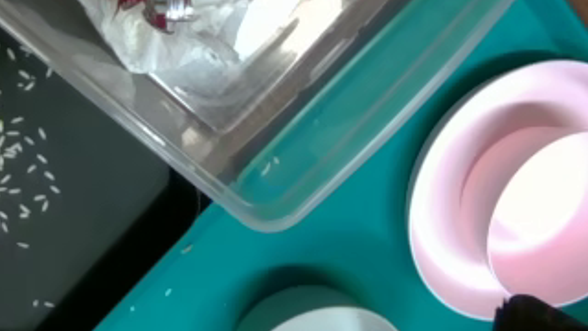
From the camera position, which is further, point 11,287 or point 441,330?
point 441,330

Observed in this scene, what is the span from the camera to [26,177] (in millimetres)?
324

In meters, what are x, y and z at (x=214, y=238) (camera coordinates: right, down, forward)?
(-0.051, 0.045, 0.378)

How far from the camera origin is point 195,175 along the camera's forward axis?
0.822ft

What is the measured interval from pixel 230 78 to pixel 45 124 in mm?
108

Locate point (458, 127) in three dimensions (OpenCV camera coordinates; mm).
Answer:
(102, -25, 393)

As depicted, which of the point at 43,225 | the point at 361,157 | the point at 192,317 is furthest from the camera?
the point at 192,317

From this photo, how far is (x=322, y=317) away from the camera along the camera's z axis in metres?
0.42

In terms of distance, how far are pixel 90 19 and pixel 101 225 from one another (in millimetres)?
135

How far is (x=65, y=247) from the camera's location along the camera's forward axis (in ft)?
1.14

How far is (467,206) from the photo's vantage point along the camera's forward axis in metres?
0.41

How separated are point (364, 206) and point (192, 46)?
171 millimetres

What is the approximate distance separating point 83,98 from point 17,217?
8.1cm

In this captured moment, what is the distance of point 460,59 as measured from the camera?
0.27m

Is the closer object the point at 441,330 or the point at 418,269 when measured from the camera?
the point at 418,269

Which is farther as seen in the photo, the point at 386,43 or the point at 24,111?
the point at 386,43

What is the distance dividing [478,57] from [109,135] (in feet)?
0.78

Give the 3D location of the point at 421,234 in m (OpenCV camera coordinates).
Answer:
(0.081, 0.044, 0.411)

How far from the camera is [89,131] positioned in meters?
0.33

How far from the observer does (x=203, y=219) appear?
0.36 meters

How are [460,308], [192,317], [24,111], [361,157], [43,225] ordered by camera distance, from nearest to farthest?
[361,157] → [24,111] → [43,225] → [192,317] → [460,308]

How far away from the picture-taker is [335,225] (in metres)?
0.41

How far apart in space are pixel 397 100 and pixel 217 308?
0.642 feet
